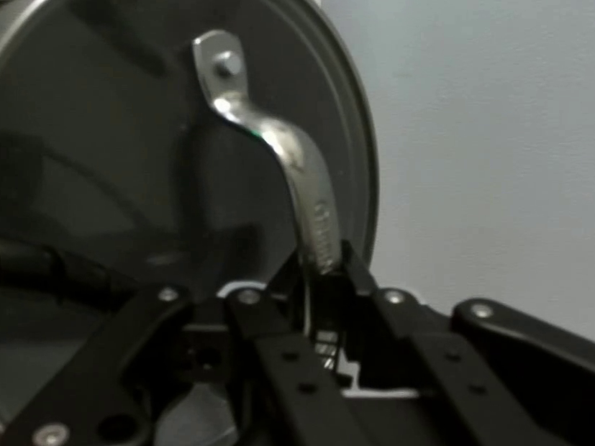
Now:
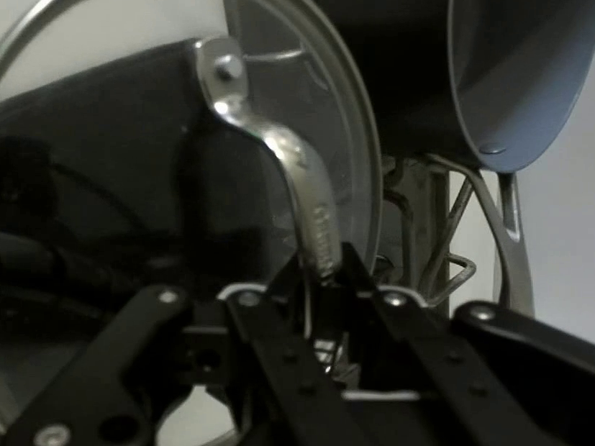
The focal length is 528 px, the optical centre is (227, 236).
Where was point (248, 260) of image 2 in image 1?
moved
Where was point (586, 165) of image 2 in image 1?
hidden
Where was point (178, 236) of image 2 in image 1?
moved
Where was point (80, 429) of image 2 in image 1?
on the gripper
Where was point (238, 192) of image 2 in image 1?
moved
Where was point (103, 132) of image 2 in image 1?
moved
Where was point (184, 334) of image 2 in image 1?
on the gripper
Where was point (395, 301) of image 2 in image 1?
on the gripper
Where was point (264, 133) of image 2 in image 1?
moved
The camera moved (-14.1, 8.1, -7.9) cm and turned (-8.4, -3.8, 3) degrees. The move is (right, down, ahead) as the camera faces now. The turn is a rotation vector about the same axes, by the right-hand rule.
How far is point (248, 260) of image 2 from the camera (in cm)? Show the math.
Match in image 1: it moved, so can't triangulate
Depth ≈ 19.3 cm
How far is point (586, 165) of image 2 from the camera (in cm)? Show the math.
Match in image 1: hidden, so can't triangulate
Depth ≈ 47.3 cm
